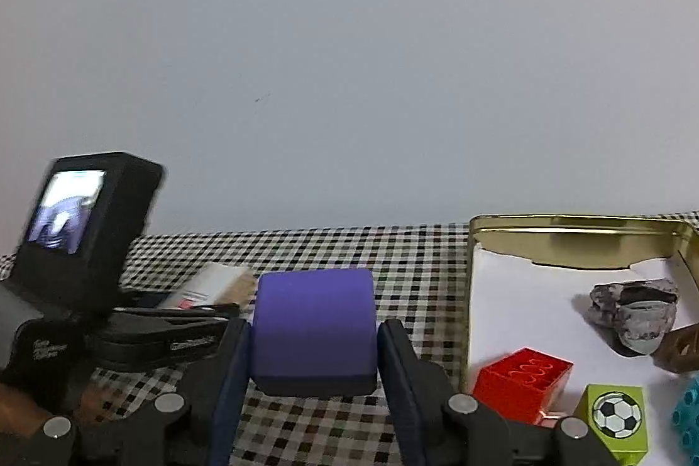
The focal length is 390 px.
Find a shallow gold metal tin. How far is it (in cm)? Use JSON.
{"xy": [616, 243], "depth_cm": 24.2}
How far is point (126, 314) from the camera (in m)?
0.180
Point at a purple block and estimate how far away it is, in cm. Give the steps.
Pixel: (316, 319)
Edges: (312, 270), (314, 396)
Size in the image = √((314 - 312)² + (396 - 270)²) = 126 px
Actual size ≈ 4.0 cm
Depth = focal length × actual size / size in the image = 390 × 4.0 / 126 = 12.4 cm
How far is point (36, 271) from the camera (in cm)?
15.5
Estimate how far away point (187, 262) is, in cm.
38.1
